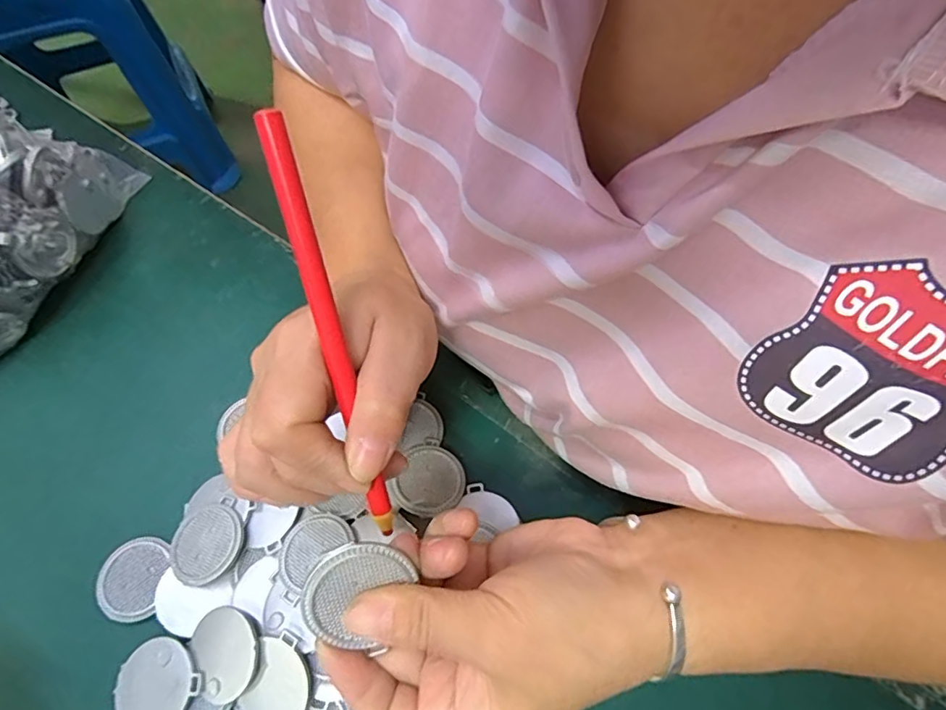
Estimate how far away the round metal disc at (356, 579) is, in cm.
19.2
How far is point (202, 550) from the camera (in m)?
0.283
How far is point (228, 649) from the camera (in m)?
0.258
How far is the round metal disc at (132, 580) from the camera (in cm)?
28.5
